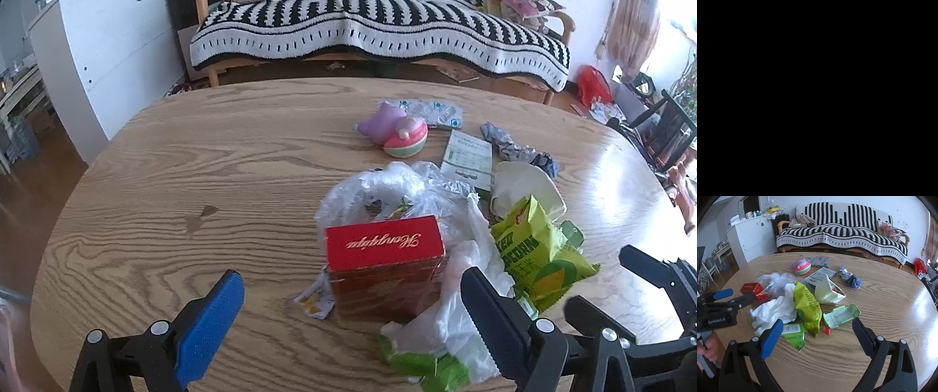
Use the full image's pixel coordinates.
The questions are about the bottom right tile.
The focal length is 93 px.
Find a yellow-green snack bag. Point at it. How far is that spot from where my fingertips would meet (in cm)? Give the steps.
Where the fingertips would meet: at (818, 320), depth: about 12.9 cm
Yellow-green snack bag: at (807, 307), depth: about 13.8 cm
Ahead = object depth - fingertip depth = 13.8 - 12.9 = 0.9 cm
Right of the fingertips: about -1.6 cm
Down from the fingertips: about -1.7 cm
Total distance = sqrt(ahead^2 + right^2 + down^2) = sqrt(0.9^2 + (-1.6)^2 + (-1.7)^2) = 2.5 cm
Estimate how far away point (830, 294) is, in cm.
17.3
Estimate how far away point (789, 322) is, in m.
0.17
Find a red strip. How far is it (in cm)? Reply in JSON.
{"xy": [827, 330], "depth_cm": 17.1}
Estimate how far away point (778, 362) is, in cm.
13.3
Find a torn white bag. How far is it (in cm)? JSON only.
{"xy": [826, 292], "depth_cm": 17.4}
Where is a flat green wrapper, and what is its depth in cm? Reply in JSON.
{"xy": [794, 335], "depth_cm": 15.2}
